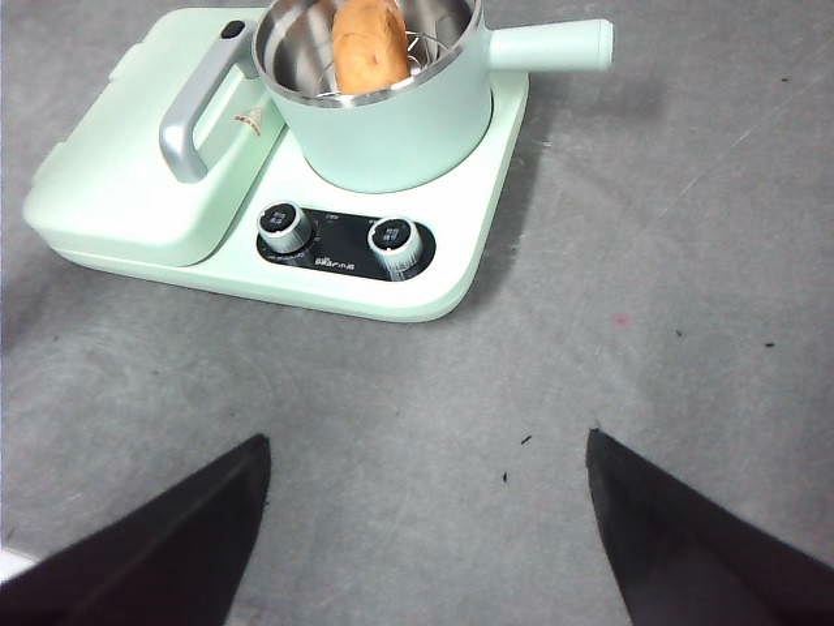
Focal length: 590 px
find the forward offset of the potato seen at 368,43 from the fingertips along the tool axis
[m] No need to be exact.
0.32 m

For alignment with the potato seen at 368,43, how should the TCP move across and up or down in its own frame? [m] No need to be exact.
left by 0.04 m, up by 0.10 m

